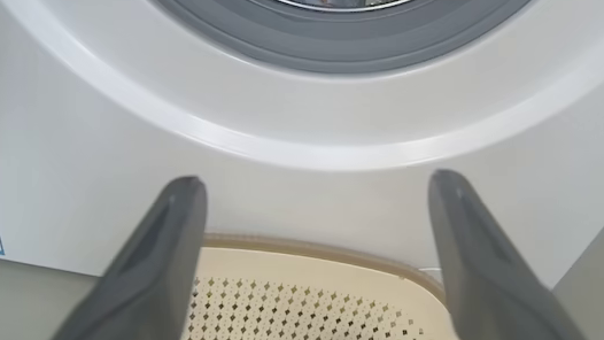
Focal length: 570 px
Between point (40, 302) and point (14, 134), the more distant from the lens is point (40, 302).
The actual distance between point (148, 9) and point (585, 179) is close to 33.8 cm.
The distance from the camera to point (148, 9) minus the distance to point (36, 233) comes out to -13.4 cm.
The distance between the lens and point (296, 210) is 46.5 cm.
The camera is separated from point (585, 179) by 41.9 cm.
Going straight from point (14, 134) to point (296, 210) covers 22.0 cm.
